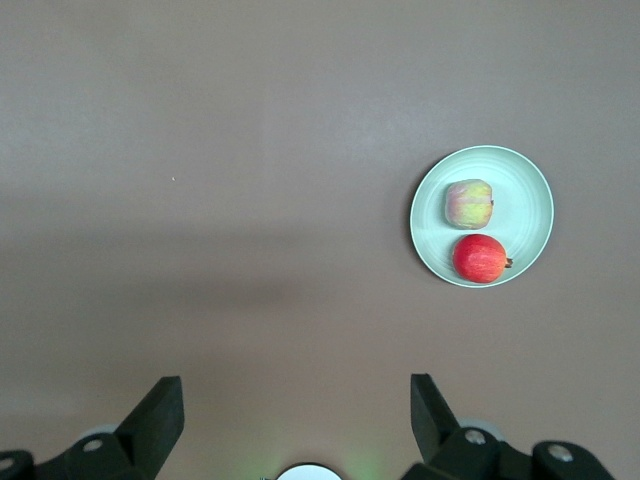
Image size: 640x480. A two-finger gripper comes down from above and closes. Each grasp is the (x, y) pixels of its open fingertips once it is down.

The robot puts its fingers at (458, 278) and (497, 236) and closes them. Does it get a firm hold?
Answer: Yes

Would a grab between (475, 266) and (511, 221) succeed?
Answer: No

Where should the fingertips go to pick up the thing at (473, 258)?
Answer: [[461, 281], [493, 232]]

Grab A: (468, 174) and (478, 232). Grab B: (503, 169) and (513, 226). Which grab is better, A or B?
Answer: A

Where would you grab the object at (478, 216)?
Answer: [[440, 203], [497, 204]]

